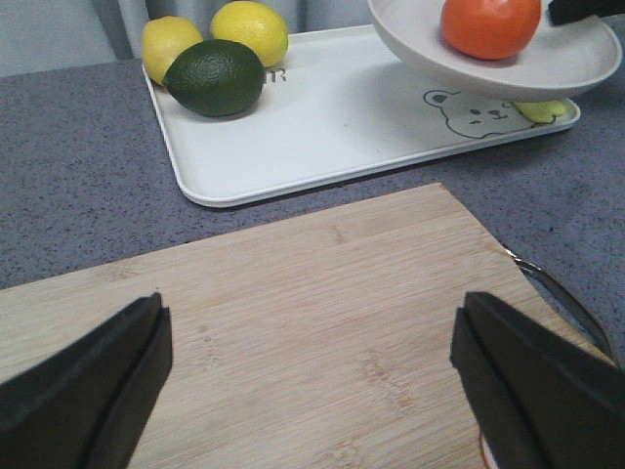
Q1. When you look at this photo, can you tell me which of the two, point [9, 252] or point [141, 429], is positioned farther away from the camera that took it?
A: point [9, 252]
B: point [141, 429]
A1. A

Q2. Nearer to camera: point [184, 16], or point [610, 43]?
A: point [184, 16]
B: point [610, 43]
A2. B

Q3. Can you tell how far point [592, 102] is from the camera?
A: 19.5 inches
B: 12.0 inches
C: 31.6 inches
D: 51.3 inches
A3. A

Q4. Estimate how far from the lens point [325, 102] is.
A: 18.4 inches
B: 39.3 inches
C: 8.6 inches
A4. A

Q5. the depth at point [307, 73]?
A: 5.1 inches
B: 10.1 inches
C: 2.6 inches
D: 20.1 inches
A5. D

